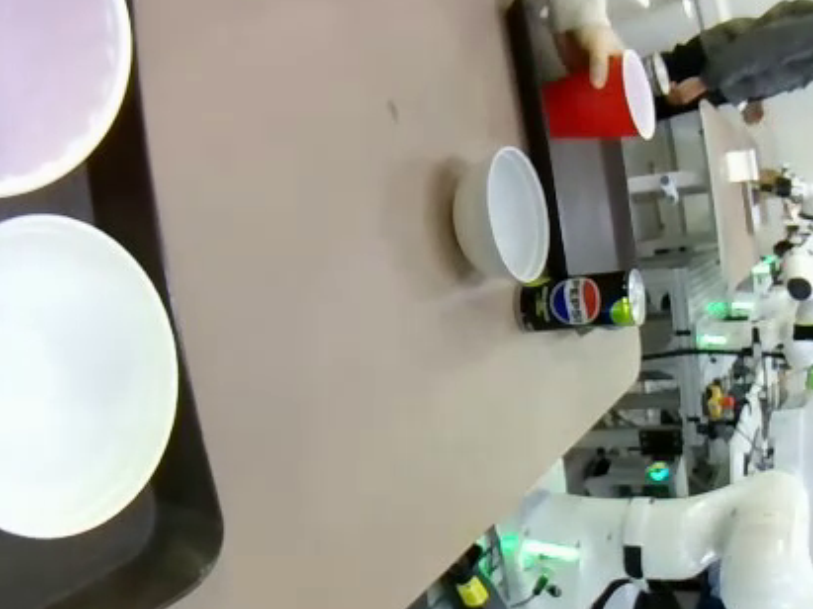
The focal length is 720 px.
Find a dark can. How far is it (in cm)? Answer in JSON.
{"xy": [606, 299], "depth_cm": 65.0}
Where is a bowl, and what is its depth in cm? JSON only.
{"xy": [491, 240], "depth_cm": 53.3}
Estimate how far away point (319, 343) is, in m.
0.435
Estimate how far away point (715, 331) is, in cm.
239.7
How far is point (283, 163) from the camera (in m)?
0.404
